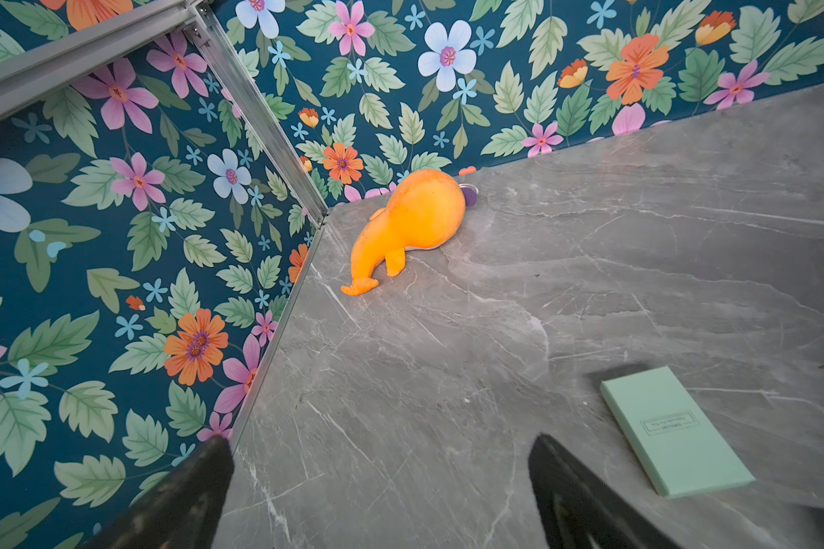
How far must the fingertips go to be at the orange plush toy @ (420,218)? 369 millimetres
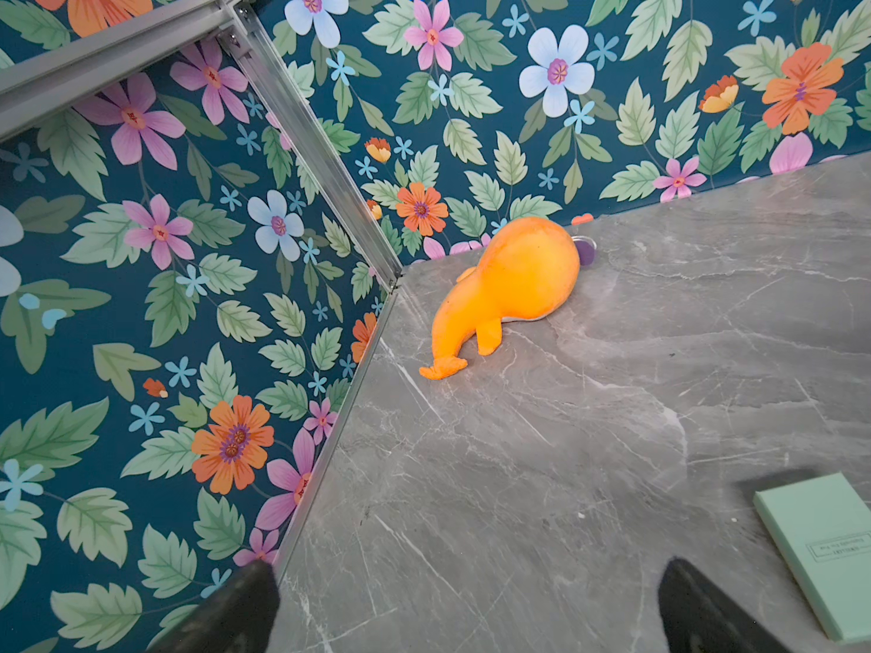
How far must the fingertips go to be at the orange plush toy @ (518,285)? 370 millimetres
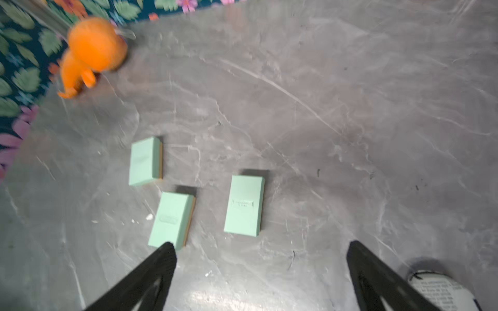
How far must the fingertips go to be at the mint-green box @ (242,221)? 169 millimetres
